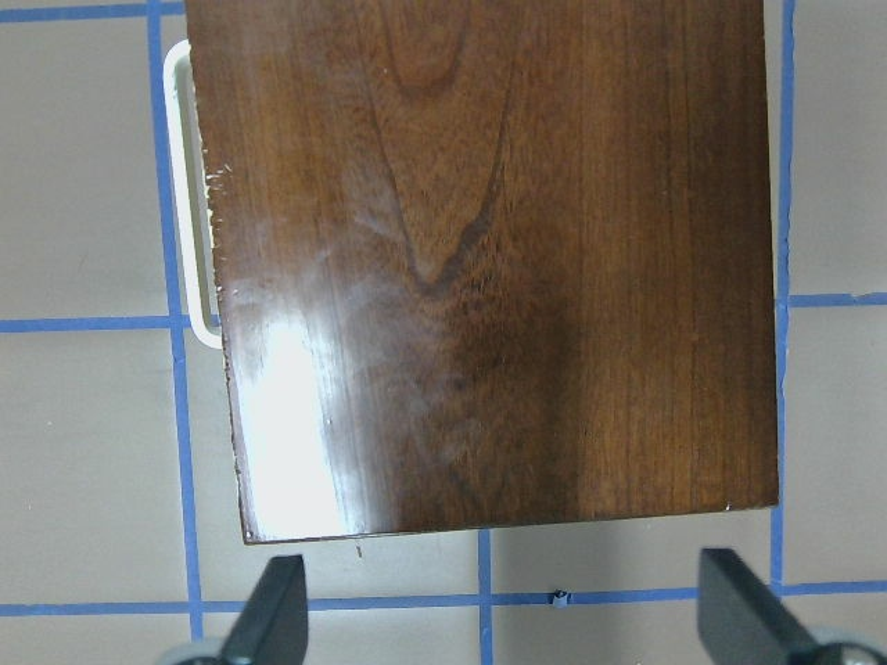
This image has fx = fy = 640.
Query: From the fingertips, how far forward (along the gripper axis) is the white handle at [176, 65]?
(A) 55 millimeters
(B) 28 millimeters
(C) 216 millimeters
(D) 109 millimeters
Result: (C)
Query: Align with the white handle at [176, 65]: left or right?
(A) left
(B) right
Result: (A)
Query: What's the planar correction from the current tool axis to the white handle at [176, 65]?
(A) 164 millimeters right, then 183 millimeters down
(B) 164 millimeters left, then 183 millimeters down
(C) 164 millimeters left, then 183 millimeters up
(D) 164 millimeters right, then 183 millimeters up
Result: (C)
